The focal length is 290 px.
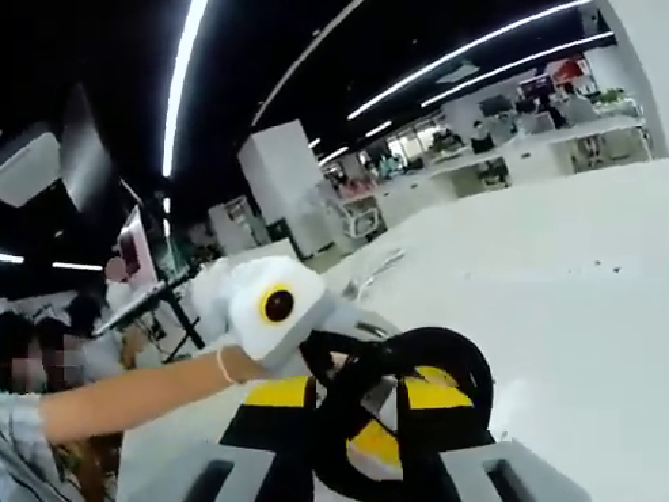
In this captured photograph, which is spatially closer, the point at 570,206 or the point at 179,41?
the point at 570,206

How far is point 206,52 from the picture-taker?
222.1 centimetres

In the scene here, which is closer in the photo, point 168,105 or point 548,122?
point 168,105

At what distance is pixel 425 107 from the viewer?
4.607 meters

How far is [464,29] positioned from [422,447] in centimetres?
481.3

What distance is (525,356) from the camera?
20.8 centimetres

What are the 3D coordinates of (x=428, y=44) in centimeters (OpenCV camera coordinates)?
(135.7, -320.0, 339.2)

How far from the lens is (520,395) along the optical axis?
0.174 m

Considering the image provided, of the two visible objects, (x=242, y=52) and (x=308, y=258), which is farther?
(x=308, y=258)

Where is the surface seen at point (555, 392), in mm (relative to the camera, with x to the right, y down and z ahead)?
(170, 111, 153)

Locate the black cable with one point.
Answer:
(449, 346)

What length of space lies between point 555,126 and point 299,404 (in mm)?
4382

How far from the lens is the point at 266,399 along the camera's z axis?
0.302 ft

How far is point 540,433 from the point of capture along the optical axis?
0.131 m

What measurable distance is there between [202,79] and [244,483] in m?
3.654

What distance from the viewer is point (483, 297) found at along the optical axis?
334 mm

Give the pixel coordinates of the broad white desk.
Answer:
[605,324]

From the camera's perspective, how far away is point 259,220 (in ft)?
17.706

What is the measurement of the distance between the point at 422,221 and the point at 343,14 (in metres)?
2.721
